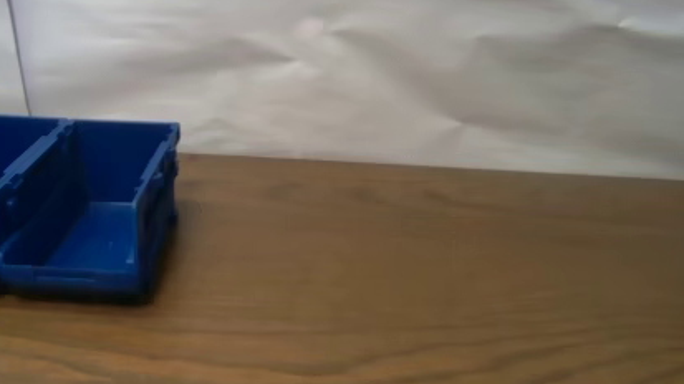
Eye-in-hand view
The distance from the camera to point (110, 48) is 53.4 cm.
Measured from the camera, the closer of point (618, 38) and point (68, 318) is point (68, 318).
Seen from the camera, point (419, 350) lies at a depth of 36.4 cm.
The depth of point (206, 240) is 44.8 cm.
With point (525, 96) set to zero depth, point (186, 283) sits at -22.6 cm.
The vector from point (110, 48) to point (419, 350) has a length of 41.8 cm.
